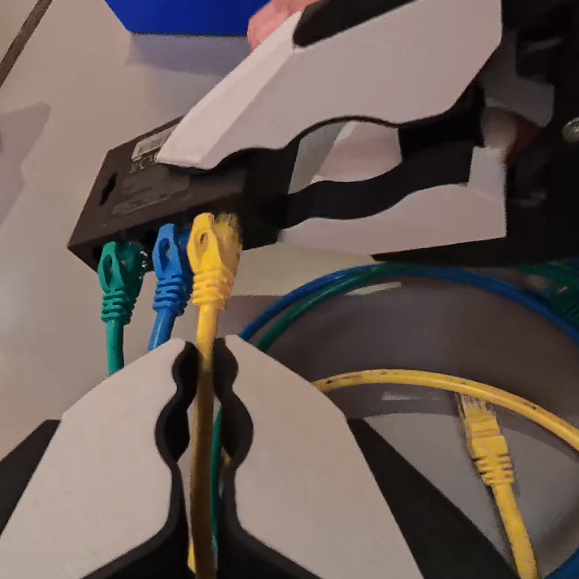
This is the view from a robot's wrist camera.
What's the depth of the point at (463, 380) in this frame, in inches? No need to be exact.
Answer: 8 inches.
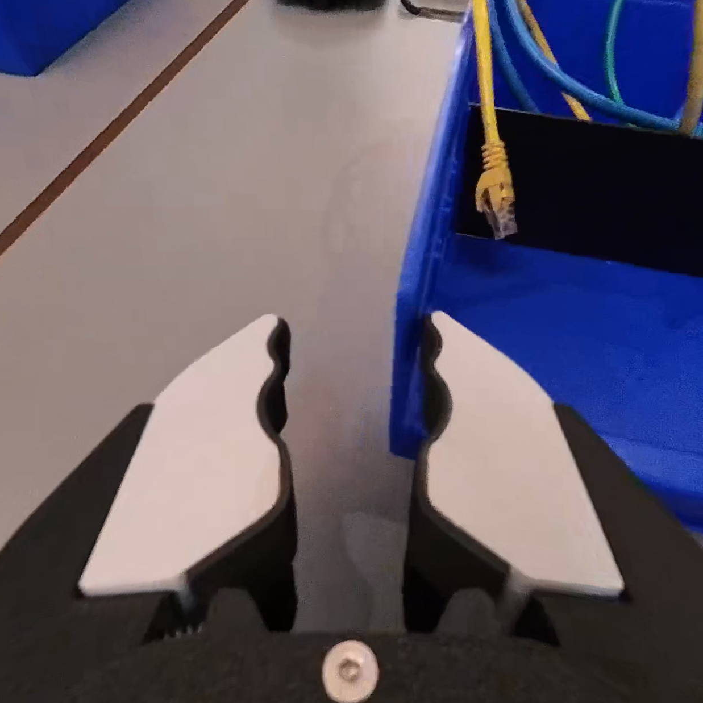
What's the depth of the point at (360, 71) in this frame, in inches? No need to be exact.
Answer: 15 inches.
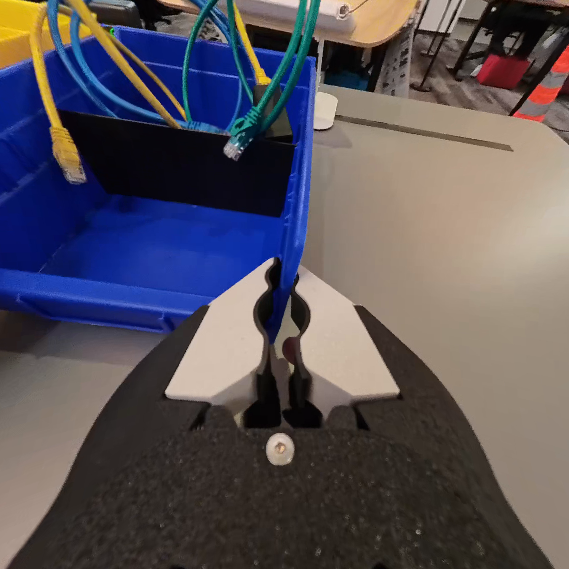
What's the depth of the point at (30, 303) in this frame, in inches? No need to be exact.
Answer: 5 inches.
